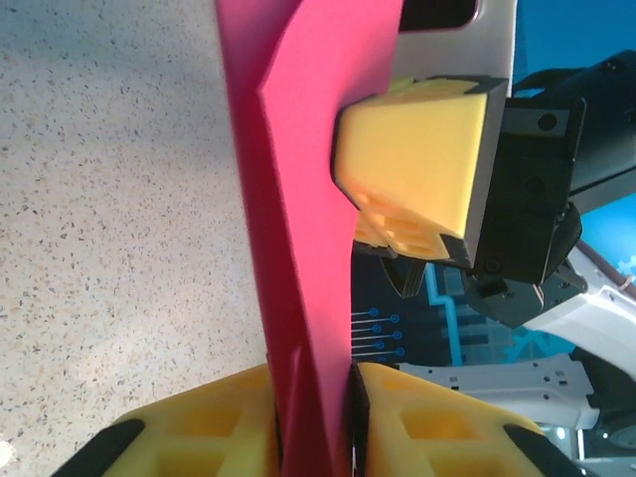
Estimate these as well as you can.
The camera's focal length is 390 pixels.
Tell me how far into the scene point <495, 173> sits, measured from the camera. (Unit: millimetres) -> 139
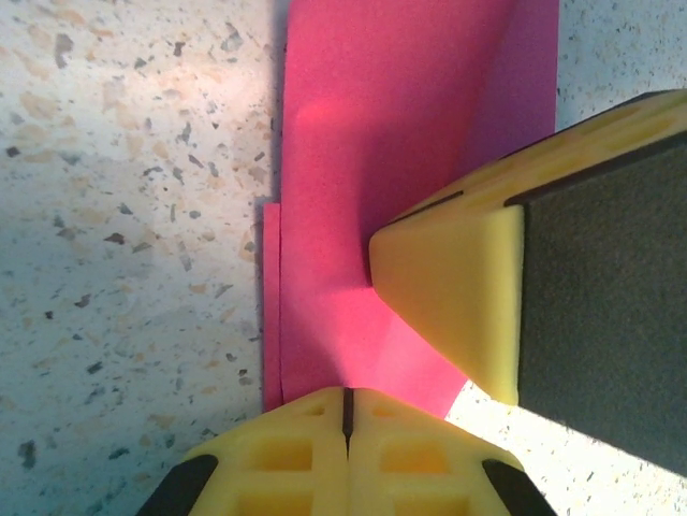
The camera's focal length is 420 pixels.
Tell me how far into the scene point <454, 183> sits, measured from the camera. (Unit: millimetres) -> 103
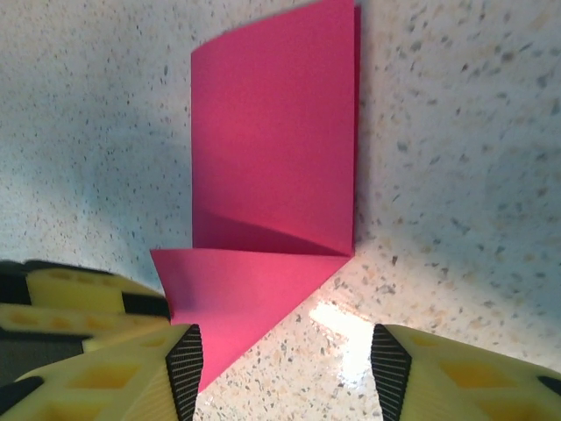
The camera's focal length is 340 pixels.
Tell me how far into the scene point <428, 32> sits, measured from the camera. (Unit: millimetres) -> 118
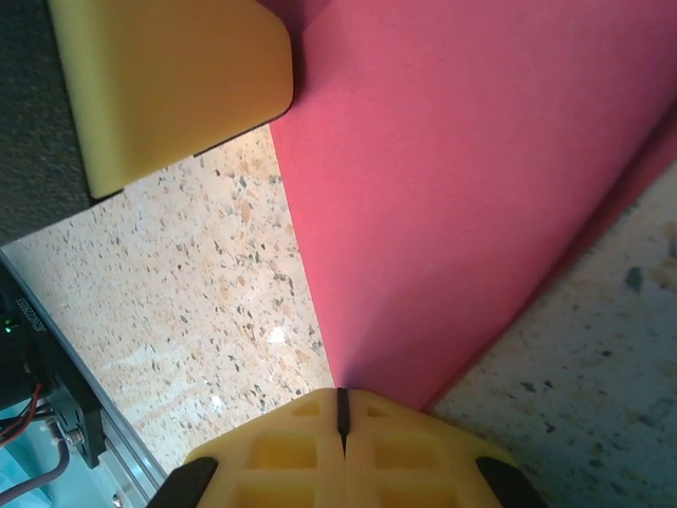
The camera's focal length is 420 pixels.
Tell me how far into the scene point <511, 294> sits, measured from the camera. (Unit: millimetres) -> 63
